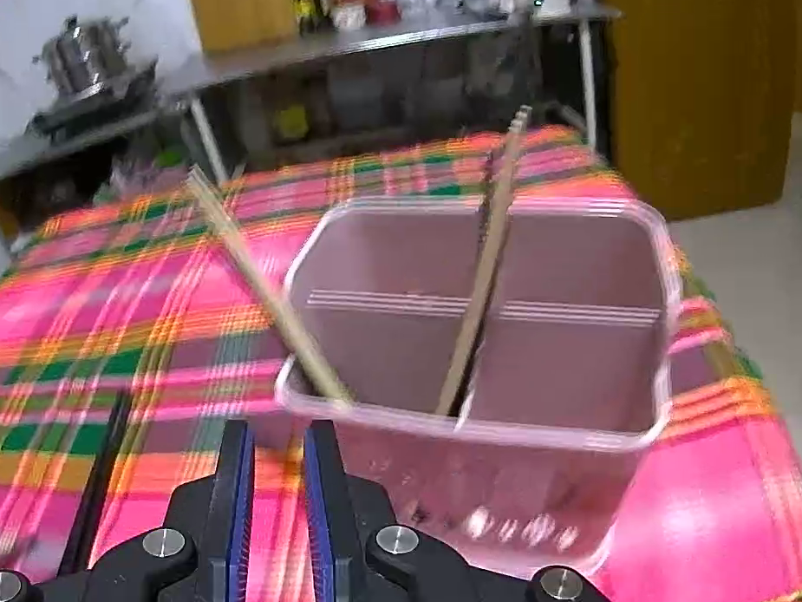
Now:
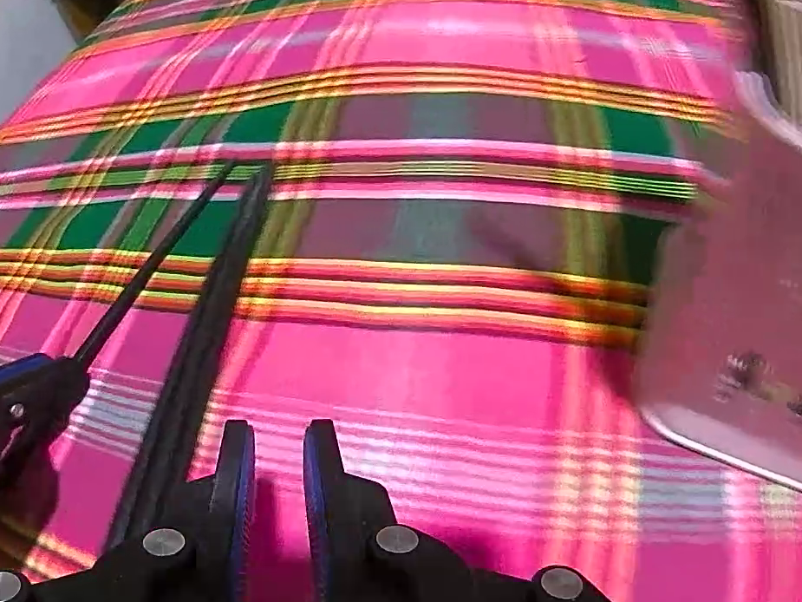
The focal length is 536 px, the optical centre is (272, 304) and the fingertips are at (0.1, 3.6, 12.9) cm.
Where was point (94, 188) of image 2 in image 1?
[19, 411]
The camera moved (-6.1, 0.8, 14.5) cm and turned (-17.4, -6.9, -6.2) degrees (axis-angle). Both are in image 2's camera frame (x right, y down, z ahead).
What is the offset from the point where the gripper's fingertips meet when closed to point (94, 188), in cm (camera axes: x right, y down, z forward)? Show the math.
Match in image 1: (19, 411)
Lens distortion: too large to triangulate
Depth by eye ~ 30.2 cm
Right of the camera ~ -10.6 cm
Down from the camera ~ -6.9 cm
From the fingertips = (right, down, depth) - fingertips = (-10.6, -6.9, 30.2) - (0.1, 3.6, 12.9) = (-10.7, -10.5, 17.3) cm
Between the fingers? no
